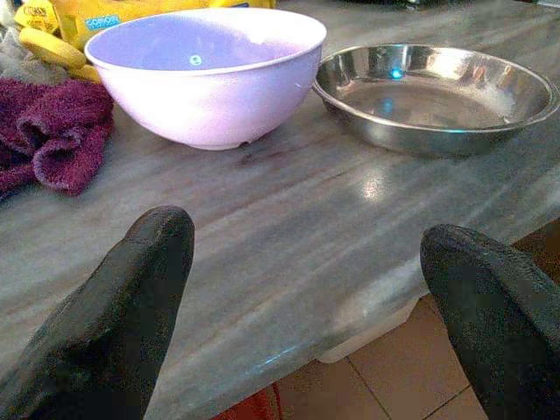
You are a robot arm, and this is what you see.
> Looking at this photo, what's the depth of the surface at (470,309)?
7.8 centimeters.
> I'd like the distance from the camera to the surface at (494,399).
7.0 centimeters.
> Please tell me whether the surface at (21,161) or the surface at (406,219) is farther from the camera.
The surface at (21,161).
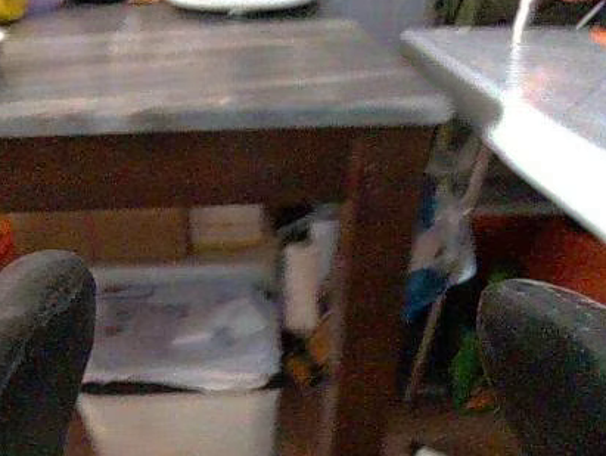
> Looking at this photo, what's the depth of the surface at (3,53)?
58.9 centimeters.
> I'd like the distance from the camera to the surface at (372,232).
51.2 centimeters.
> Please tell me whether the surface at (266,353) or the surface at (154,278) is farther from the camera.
The surface at (154,278).
